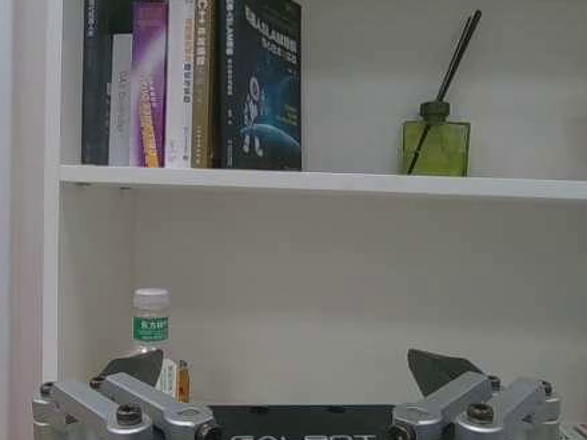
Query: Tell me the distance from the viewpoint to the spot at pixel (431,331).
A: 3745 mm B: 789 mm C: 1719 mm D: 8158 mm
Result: B
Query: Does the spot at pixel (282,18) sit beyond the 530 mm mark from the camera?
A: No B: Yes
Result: B
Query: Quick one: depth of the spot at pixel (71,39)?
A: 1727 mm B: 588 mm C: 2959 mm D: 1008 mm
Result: B
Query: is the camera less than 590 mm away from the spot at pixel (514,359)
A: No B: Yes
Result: A
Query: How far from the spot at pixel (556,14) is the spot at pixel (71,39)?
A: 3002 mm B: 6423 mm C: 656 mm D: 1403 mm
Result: C
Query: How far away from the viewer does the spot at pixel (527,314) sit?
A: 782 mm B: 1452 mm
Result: A
